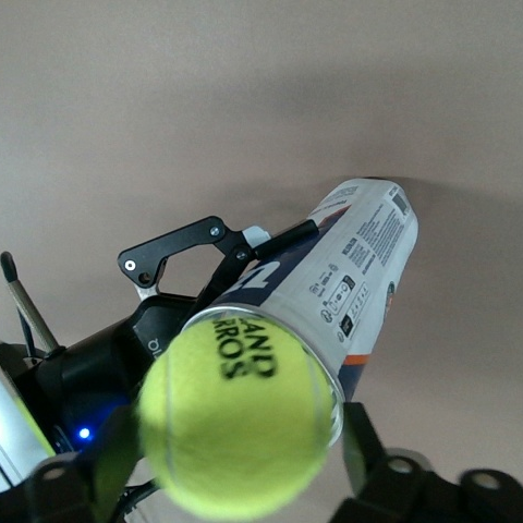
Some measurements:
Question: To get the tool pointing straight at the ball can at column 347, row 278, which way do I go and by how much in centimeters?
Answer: right 4.6; up 5.1

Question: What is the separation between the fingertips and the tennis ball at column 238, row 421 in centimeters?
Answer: 3.7

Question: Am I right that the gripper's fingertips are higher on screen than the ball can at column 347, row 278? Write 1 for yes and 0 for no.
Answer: 0

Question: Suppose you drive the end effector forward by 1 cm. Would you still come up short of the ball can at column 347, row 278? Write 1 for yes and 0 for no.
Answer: 1

